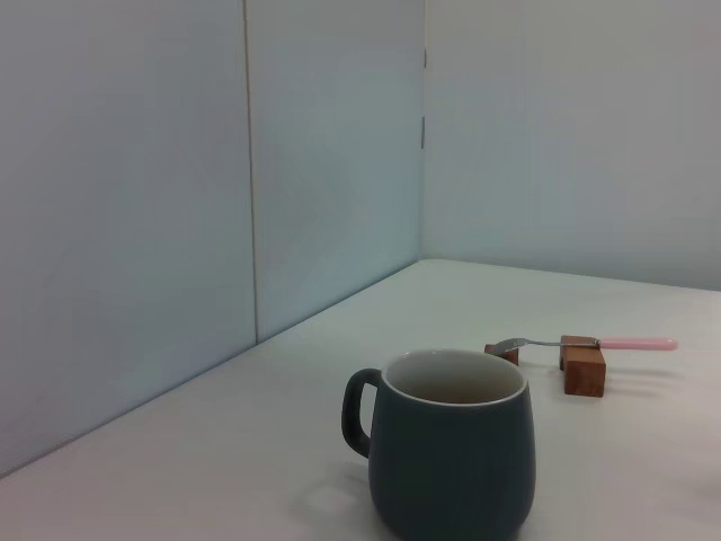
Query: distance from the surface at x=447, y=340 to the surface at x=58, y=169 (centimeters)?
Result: ~38.6 centimeters
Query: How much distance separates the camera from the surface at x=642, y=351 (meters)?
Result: The camera is 0.649 meters from the surface at x=642, y=351.
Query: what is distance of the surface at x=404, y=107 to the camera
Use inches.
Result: The depth is 35.4 inches.
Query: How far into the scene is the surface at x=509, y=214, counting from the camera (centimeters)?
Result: It's 94.3 centimeters away.
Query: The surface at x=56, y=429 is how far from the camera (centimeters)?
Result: Around 46.8 centimeters.
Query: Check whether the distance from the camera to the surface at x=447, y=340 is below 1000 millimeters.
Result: Yes
